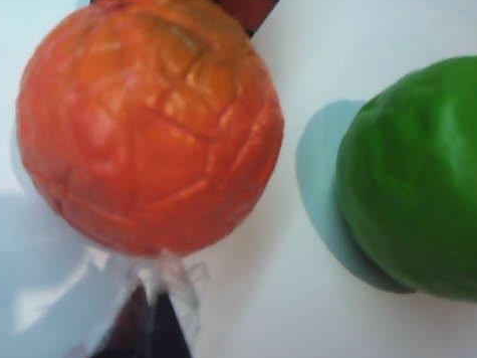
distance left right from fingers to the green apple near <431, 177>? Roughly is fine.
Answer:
Right 8 centimetres
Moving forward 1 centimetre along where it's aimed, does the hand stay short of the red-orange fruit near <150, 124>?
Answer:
Yes
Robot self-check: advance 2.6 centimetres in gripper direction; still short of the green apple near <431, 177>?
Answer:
Yes
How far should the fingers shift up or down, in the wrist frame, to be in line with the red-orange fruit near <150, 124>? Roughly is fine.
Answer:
Up 3 centimetres
